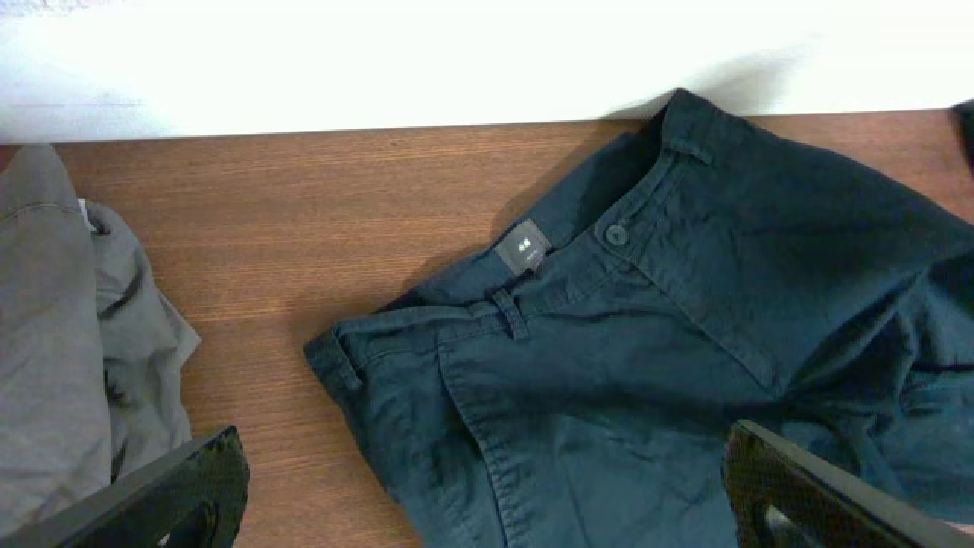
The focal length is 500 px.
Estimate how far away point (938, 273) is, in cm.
42.3
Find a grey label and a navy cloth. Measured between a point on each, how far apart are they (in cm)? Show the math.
Grey label: at (522, 248), depth ≈ 39.8 cm
Navy cloth: at (749, 289), depth ≈ 40.1 cm
Offset across the image ≈ 18.8 cm
Depth offset = 40.1 - 39.8 = 0.3 cm
Distance = sqrt(offset across the image^2 + depth offset^2) = sqrt(18.8^2 + 0.3^2) = 18.8 cm
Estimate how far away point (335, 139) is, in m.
0.403
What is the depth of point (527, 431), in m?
0.332
